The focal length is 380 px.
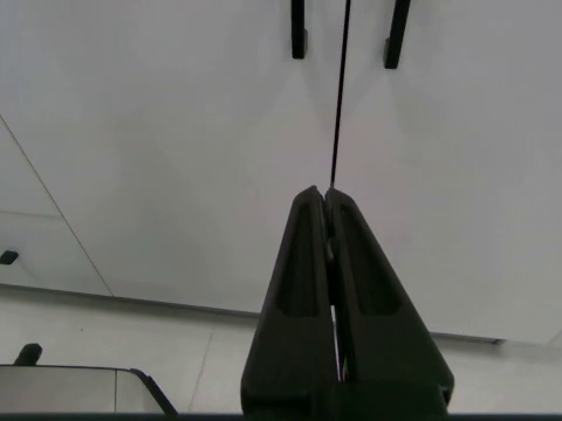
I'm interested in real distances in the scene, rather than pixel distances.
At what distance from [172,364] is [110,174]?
0.400m

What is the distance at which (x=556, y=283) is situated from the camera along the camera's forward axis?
53.4cm

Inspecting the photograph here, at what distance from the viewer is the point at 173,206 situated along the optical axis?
1.721 ft

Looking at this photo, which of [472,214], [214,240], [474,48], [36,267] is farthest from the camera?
[36,267]

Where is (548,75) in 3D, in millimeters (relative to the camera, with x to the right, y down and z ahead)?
(229, -116, 313)

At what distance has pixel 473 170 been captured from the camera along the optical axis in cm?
40.1

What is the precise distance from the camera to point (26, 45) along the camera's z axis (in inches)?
14.66

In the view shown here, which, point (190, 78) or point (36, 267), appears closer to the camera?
point (190, 78)

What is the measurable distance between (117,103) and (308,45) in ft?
0.700

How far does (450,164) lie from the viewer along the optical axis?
0.400 meters

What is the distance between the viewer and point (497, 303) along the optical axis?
1.951ft

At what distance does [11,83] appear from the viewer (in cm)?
41.2

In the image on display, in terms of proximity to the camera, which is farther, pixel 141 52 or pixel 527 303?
pixel 527 303

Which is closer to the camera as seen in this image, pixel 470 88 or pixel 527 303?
pixel 470 88

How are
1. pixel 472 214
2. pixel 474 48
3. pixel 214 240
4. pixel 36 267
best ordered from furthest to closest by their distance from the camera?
pixel 36 267
pixel 214 240
pixel 472 214
pixel 474 48

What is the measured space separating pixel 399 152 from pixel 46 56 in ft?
1.200

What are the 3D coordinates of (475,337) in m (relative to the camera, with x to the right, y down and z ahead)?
(0.377, 0.246, 0.715)

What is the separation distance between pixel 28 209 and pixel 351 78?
51.7 cm

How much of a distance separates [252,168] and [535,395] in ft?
2.130

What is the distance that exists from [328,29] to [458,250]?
0.348 metres

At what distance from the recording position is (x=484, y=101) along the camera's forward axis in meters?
0.340

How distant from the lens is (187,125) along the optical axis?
1.360ft

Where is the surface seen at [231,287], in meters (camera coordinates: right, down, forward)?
(-0.086, 0.135, 0.670)
